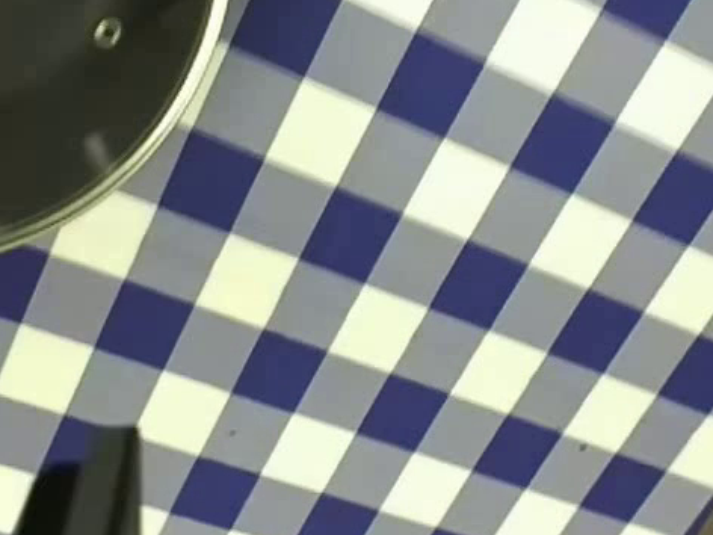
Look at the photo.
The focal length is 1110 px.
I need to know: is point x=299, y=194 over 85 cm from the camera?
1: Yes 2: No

2

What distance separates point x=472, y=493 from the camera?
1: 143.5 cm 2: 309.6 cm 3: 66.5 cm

3

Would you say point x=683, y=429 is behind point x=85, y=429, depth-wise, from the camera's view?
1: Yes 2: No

1

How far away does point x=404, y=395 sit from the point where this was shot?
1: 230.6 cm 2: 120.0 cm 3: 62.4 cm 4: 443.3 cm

3

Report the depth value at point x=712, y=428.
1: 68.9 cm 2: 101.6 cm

1

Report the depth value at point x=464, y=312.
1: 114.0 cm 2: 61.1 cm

2

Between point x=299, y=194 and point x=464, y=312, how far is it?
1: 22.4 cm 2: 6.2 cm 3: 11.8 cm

3

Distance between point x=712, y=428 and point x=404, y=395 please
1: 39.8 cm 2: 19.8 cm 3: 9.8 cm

2

